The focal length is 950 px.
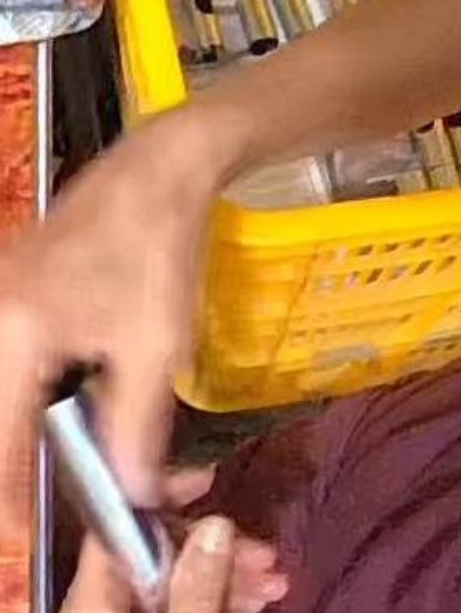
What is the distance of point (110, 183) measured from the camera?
0.303m

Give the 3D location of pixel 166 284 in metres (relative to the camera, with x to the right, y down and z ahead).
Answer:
(-0.021, -0.007, 0.304)

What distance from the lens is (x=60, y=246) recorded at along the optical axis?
0.296 meters

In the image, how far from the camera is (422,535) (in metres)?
0.424

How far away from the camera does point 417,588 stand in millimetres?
405

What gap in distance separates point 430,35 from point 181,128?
0.383 ft

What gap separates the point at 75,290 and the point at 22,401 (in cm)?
3.8

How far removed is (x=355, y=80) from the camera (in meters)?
0.356

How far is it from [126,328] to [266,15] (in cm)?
58.7

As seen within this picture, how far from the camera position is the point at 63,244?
11.65 inches

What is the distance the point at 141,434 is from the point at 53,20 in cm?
31.3

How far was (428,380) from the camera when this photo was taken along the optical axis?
1.756ft

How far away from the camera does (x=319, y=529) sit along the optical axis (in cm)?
49.2

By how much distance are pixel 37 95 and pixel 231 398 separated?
0.882ft

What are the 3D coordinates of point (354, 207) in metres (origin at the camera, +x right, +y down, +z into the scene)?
(0.054, -0.044, 0.418)

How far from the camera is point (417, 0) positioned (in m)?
0.378

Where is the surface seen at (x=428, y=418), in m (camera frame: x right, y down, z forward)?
(0.102, 0.057, 0.499)
